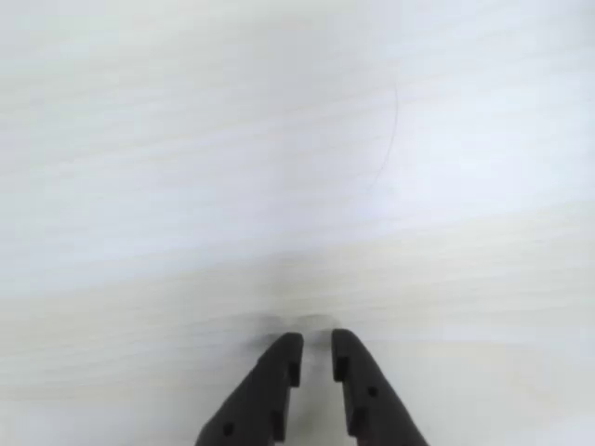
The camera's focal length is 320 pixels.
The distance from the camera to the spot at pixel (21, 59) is 137 mm.
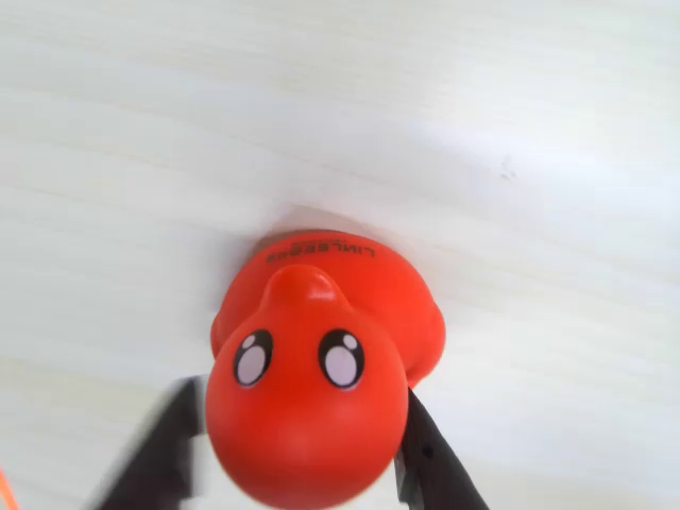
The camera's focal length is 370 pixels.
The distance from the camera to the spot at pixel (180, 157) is 104 mm.
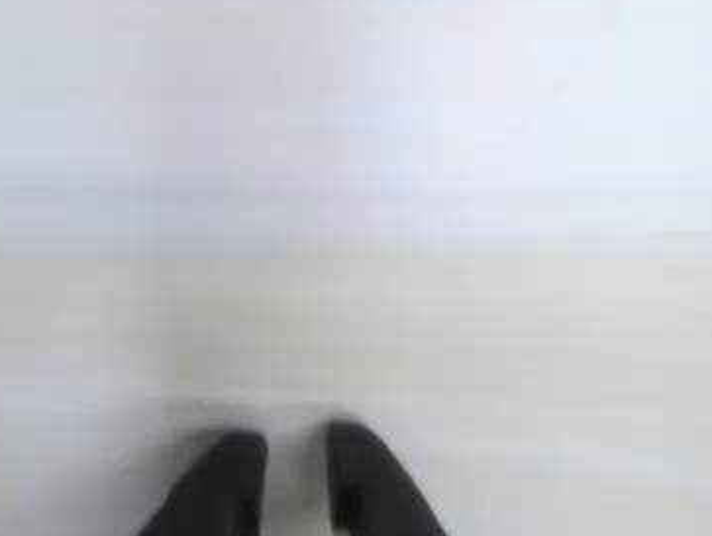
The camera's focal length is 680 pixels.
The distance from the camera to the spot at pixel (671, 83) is 130 mm.
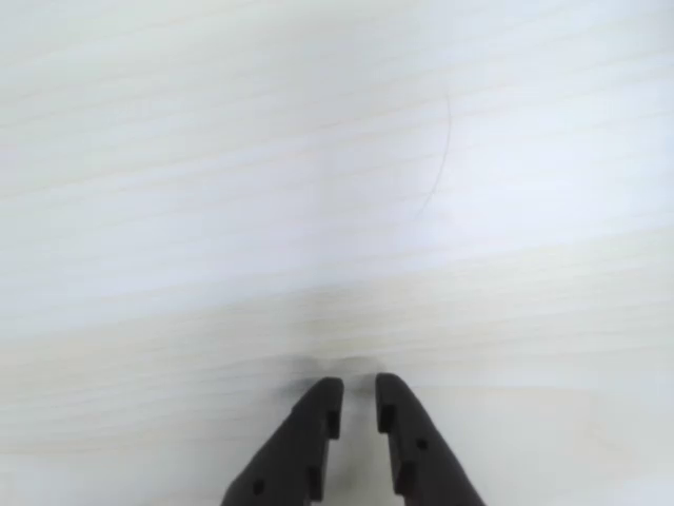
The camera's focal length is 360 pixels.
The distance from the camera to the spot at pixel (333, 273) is 122 mm.
